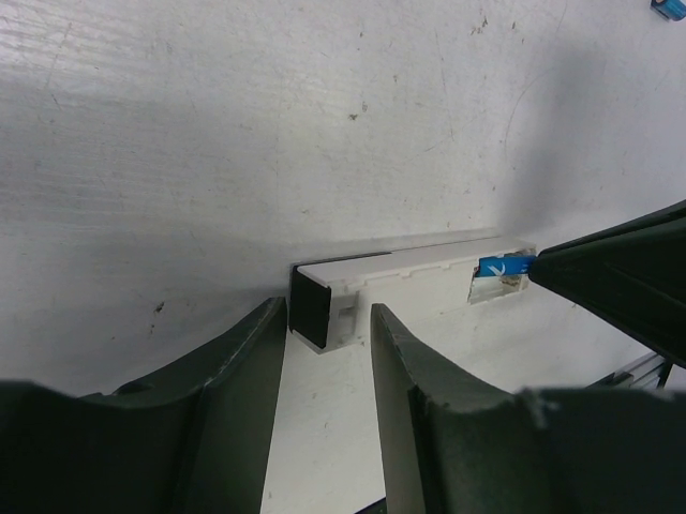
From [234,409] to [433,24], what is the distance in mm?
165

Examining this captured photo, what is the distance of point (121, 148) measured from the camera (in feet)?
0.38

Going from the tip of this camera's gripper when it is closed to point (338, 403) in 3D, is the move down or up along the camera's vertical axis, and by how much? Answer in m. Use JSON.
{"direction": "down", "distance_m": 0.051}

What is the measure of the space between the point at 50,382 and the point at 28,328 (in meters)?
0.02

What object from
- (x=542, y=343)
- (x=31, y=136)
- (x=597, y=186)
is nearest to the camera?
(x=31, y=136)

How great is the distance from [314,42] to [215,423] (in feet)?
0.40

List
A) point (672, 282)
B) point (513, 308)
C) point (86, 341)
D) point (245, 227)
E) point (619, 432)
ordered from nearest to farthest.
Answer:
point (619, 432), point (86, 341), point (245, 227), point (672, 282), point (513, 308)

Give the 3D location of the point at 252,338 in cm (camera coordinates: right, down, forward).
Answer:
(-2.2, 1.9, 10.4)

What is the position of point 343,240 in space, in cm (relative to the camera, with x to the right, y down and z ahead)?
(0.1, -0.9, 17.5)

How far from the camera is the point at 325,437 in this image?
20.6cm

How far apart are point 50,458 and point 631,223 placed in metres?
0.23

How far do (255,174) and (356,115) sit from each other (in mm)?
47

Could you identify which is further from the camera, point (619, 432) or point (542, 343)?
point (542, 343)

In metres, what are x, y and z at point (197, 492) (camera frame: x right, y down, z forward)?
(-0.024, 0.038, 0.069)

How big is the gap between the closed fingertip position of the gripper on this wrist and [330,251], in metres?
0.03

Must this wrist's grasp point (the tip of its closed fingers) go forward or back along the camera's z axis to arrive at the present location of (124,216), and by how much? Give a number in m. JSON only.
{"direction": "back", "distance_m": 0.029}

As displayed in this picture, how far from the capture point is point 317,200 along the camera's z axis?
0.16 m

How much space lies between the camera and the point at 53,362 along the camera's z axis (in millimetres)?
120

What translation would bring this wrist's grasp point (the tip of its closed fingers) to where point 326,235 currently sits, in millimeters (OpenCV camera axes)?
(-1, -28, 19)

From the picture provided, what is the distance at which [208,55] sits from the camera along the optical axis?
0.12m

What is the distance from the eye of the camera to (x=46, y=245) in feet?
0.36

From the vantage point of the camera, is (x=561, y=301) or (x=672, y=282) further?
(x=561, y=301)

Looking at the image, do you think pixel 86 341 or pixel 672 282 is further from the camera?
pixel 672 282

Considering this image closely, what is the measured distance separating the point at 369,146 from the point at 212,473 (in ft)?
0.43

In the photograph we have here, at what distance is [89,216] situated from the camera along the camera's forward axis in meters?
0.12

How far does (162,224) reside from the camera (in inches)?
5.03

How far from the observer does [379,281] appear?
16.1 centimetres
